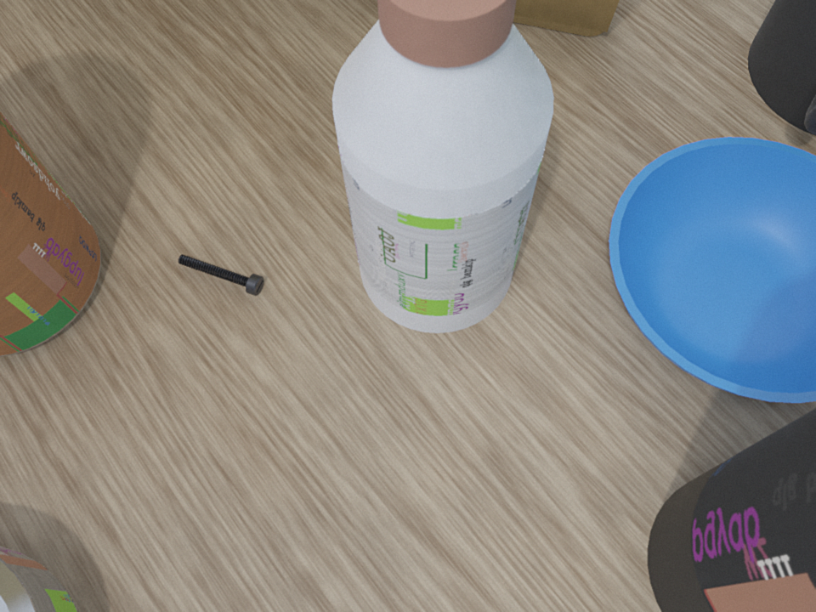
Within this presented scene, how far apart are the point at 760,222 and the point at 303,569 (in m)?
0.200

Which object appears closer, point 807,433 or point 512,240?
point 807,433

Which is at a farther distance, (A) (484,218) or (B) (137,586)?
(B) (137,586)

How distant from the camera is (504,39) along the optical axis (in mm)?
156

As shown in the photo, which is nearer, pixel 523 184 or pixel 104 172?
pixel 523 184

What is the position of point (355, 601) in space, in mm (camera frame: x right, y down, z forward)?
(-16, 90, 218)

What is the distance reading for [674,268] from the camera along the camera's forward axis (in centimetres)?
25.9

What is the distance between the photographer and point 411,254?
20.4 cm

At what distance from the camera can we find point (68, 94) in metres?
0.303

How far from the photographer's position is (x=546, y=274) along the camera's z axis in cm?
26.3

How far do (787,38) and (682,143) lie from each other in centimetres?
5.2

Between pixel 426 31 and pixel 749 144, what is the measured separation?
0.512 feet

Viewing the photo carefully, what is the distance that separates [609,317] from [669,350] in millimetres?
38

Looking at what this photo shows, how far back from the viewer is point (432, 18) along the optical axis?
143 mm

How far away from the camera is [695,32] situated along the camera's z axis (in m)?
0.311

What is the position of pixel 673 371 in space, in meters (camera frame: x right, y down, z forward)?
(0.091, 0.023, 0.247)

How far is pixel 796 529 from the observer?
0.133 m
